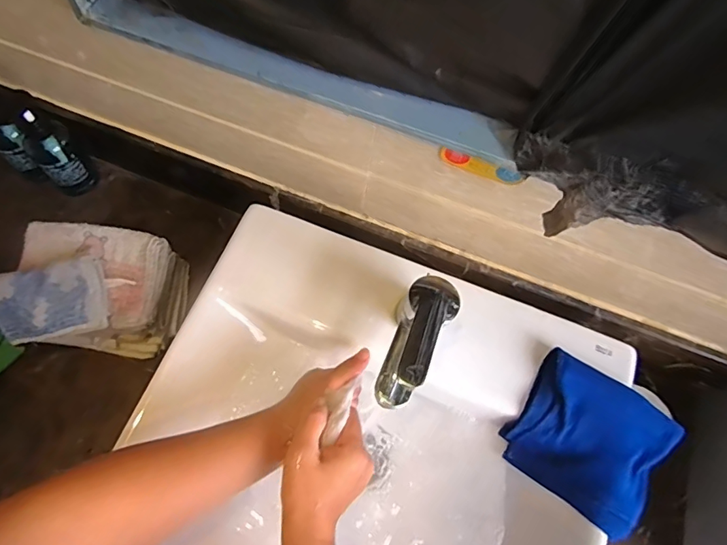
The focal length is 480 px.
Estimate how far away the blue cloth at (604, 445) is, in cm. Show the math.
Edges: (500, 430), (642, 517)
Actual size ~ 16.8 cm
Apparent size = sqrt((642 - 500)**2 + (517 - 430)**2) = 167 px
Depth = focal length * actual size / apparent size = 480 * 16.8 / 167 = 48.3 cm
